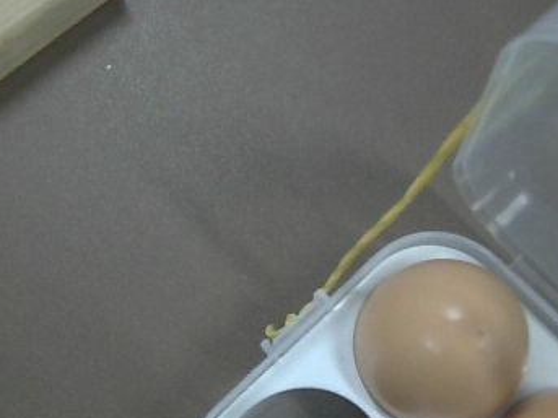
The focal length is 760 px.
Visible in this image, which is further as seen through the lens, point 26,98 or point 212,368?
point 26,98

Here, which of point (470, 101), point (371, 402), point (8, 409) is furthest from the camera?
point (470, 101)

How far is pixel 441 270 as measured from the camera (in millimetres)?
179

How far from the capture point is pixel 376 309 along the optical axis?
0.603 feet

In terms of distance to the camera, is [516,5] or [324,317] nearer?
[324,317]

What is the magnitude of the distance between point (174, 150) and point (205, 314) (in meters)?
0.05

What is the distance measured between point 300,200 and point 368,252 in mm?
27

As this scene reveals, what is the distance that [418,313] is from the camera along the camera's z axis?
17.4cm

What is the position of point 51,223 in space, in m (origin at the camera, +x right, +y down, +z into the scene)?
(-0.068, 0.005, 0.238)

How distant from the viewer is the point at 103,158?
0.804 ft

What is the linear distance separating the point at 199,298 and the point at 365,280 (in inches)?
2.21

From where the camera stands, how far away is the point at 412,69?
0.838ft

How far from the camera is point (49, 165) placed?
9.62 inches

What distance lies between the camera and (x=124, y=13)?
0.861 ft

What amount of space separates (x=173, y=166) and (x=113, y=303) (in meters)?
0.05

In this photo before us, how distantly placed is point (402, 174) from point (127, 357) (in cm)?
10.1

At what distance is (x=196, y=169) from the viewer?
0.24m

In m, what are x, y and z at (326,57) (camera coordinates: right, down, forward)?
(0.016, -0.051, 0.257)

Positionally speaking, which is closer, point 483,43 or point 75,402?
point 75,402

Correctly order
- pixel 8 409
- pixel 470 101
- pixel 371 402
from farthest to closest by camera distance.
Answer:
pixel 470 101 > pixel 8 409 > pixel 371 402

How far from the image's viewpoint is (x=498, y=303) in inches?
6.78

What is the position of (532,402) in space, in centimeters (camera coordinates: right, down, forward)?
(6.2, 4.7, 17.9)

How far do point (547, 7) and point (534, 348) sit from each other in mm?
134
